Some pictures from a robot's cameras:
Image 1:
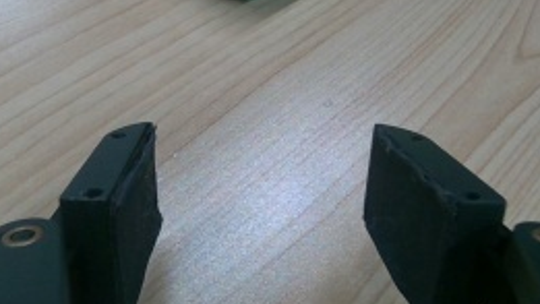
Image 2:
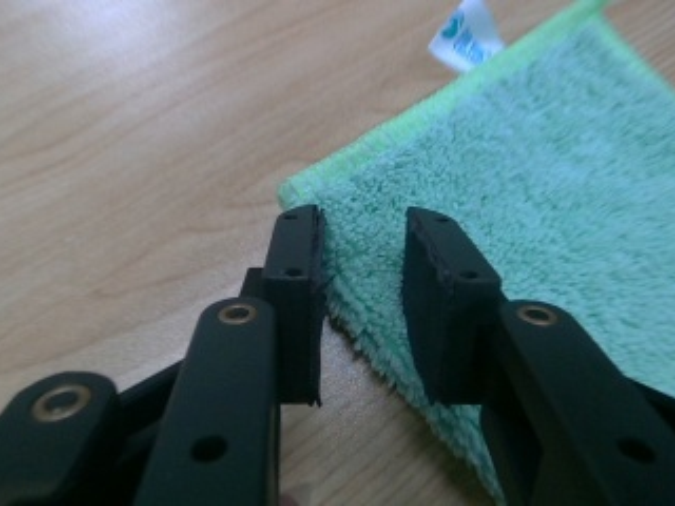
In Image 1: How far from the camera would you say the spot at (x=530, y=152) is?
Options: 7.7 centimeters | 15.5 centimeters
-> 15.5 centimeters
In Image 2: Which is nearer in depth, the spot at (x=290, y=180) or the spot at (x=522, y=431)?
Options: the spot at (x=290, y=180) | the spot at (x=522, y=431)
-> the spot at (x=522, y=431)
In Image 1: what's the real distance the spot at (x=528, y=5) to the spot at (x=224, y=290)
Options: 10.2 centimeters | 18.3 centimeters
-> 18.3 centimeters
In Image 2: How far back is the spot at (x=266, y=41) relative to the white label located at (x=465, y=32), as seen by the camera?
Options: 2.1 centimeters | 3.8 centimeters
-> 2.1 centimeters
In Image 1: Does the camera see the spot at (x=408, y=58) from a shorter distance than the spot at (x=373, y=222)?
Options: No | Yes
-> No
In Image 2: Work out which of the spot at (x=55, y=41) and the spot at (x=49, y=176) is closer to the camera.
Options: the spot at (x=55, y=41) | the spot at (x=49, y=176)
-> the spot at (x=49, y=176)
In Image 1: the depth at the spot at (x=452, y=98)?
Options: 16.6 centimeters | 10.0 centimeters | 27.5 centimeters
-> 16.6 centimeters
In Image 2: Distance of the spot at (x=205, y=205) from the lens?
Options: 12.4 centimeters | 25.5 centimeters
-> 12.4 centimeters
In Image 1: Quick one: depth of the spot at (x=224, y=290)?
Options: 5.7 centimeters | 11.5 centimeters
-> 11.5 centimeters
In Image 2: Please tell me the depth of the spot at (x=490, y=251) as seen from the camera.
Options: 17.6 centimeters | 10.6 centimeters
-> 10.6 centimeters
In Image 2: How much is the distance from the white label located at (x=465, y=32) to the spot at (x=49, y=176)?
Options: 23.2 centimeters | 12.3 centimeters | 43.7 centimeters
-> 12.3 centimeters
